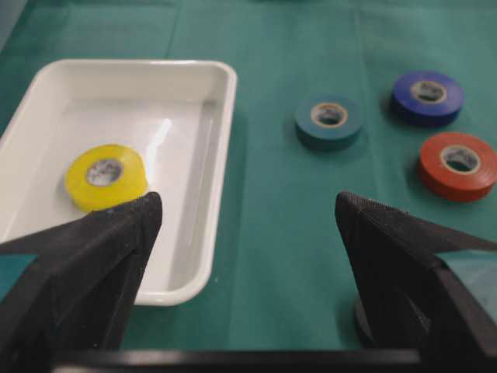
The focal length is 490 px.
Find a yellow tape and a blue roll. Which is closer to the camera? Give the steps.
Yellow tape: at (106, 178), depth ≈ 48.0 cm
Blue roll: at (427, 97), depth ≈ 55.0 cm
Compare the depths: 48.0 < 55.0
Closer to the camera: yellow tape
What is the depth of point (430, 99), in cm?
54.8
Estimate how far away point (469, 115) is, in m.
0.545
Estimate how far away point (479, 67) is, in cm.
59.9
